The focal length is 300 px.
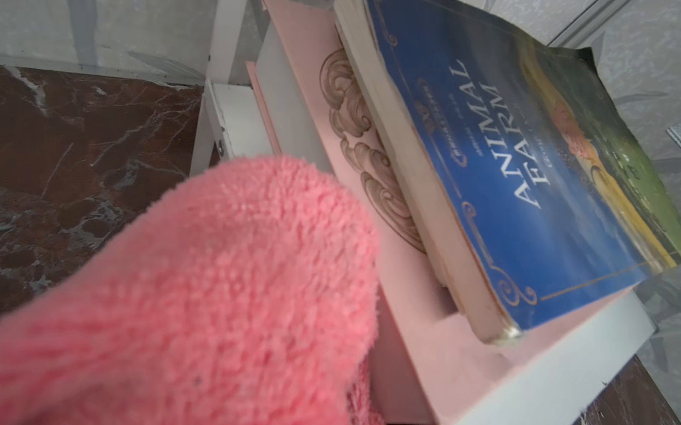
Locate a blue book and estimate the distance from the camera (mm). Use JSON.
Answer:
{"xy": [527, 176], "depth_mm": 137}

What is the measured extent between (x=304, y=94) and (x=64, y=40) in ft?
1.158

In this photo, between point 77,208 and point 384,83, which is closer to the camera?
point 384,83

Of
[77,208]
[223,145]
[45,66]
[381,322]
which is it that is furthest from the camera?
[45,66]

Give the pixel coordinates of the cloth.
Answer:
(161, 326)

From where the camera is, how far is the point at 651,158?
61.8 centimetres

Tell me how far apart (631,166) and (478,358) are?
7.29 inches

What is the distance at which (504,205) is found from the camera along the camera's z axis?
117mm

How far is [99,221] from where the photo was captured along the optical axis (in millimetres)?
238

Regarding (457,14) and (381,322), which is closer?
(381,322)

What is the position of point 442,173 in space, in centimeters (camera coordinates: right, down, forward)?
(3.3, -1.2, 10.6)

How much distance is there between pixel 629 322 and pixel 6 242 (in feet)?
1.516

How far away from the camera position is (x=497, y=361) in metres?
0.106

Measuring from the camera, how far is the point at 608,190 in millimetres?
177

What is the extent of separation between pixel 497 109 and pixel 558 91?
0.085 metres

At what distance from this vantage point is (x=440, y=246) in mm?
99

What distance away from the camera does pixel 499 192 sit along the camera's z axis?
119 millimetres

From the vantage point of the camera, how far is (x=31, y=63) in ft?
0.882

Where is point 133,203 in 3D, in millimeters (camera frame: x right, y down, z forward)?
(-194, -8, 261)
